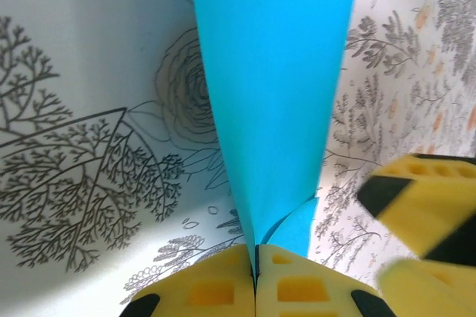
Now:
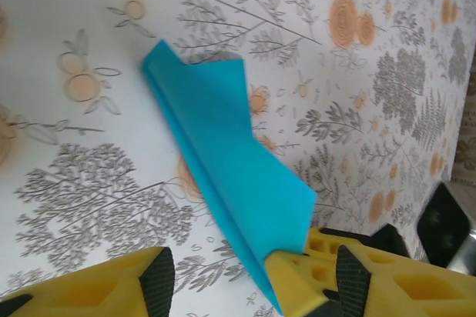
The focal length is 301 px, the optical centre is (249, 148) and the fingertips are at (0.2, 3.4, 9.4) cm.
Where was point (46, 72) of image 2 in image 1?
out of view
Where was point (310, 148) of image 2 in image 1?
[359, 78]
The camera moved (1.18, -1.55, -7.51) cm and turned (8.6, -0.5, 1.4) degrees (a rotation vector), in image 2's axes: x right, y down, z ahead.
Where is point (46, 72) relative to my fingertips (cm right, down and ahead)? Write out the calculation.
Same point in image 1: out of view, so can't triangulate
Estimated depth: about 11.6 cm
Right of the camera = (x - centre x) * depth / focal length = (46 - 249) * 11.6 / 301 = -7.8 cm
Down from the camera = (y - centre y) * depth / focal length = (72 - 148) * 11.6 / 301 = -2.9 cm
From the fingertips = (right, down, depth) - fingertips = (-7.8, -2.9, 11.6) - (0.2, 3.4, 9.4) = (-8.0, -6.3, 2.2) cm
Between the fingers? no
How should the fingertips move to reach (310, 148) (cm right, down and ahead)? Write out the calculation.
Same point in image 1: (359, 78)
Lens distortion: small
With the camera's turn undone = (359, 78) rotated by (-8.6, 0.5, -1.4) degrees = (358, 122)
Parallax in x = 358 - 310 = 48 px
Pixels from centre = 358 - 249 = 109 px
Depth = (focal length * move right - pixels from centre * move ahead) / parallax = (301 * 1.18 - 109 * (-7.51)) / 48 = (355.18 - (-818.59)) / 48 = 1173.77 / 48 = 24.5 cm
Right of the camera = (x - centre x) * depth / focal length = (310 - 249) * 24.5 / 301 = 5.0 cm
Down from the camera = (y - centre y) * depth / focal length = (148 - 148) * 24.5 / 301 = 0.0 cm
From the fingertips = (right, down, depth) - fingertips = (5.0, 0.0, 24.5) - (0.2, 3.4, 9.4) = (4.8, -3.4, 15.1) cm
Between the fingers? no
